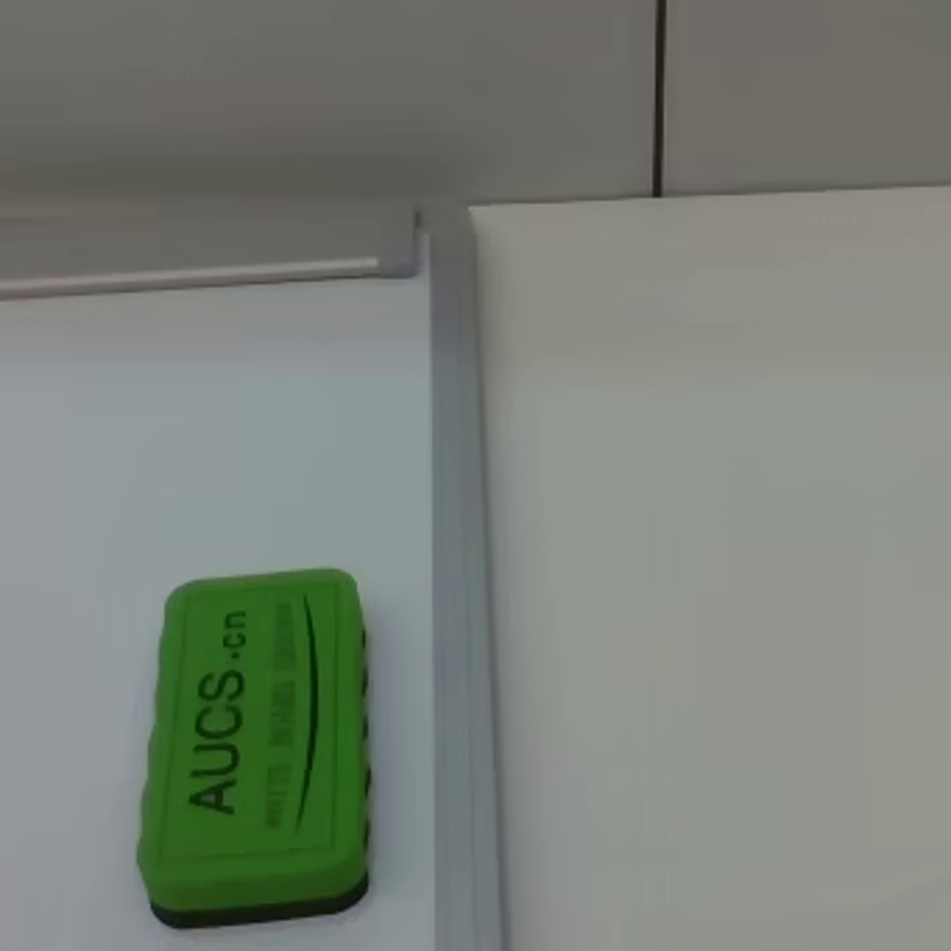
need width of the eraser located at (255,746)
It measures about 5.7 cm.
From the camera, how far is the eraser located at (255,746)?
45.4 cm from the camera.
